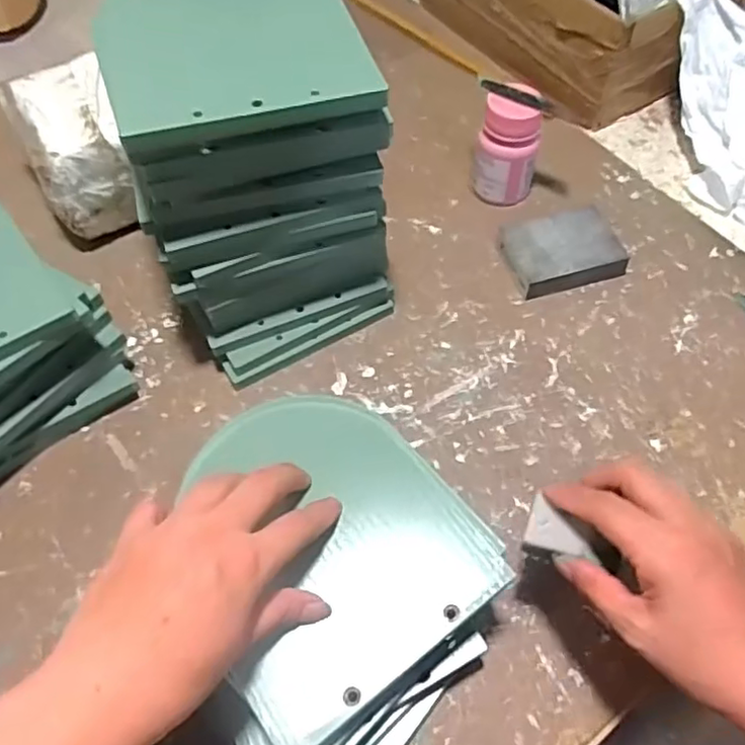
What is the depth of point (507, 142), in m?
0.568
